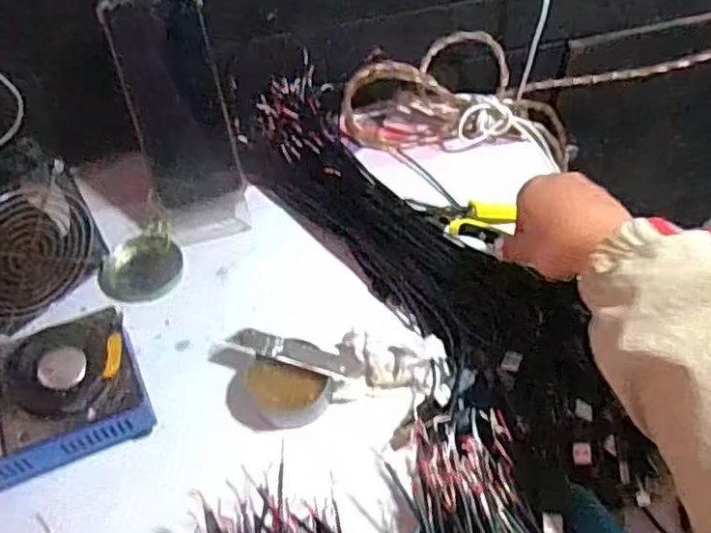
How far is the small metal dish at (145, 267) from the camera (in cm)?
58.6
